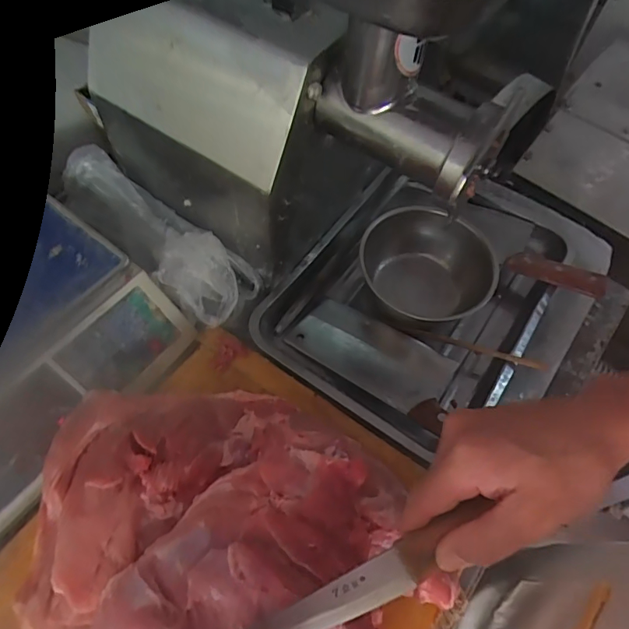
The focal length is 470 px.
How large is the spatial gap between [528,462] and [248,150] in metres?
0.335

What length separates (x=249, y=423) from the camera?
0.452 meters

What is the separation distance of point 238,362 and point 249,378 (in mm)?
23

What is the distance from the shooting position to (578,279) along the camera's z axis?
604mm

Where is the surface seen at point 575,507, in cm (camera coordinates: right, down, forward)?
(14.6, 10.7, 26.4)

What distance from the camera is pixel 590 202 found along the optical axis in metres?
0.736

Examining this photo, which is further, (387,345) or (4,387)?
(387,345)

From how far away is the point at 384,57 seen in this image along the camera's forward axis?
0.354 m

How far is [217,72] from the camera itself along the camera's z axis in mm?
416

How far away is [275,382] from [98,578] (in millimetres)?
239

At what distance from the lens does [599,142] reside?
2.660 ft

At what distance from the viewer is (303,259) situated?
0.619 meters

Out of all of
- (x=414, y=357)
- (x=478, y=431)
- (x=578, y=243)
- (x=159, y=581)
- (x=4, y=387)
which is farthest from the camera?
(x=578, y=243)

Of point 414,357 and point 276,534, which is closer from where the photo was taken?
point 276,534

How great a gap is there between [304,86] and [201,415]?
0.310m

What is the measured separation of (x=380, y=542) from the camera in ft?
1.218

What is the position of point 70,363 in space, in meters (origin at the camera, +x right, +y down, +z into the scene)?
(-0.252, 0.051, 0.490)

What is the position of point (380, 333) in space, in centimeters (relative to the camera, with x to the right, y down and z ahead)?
(8.3, 2.4, 59.6)

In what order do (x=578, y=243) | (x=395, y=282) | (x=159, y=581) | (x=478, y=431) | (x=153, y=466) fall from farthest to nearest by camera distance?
1. (x=578, y=243)
2. (x=395, y=282)
3. (x=153, y=466)
4. (x=159, y=581)
5. (x=478, y=431)

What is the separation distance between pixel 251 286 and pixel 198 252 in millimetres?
85

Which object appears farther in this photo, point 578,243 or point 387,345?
point 578,243

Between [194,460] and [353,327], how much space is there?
0.267 m

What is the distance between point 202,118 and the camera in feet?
1.450
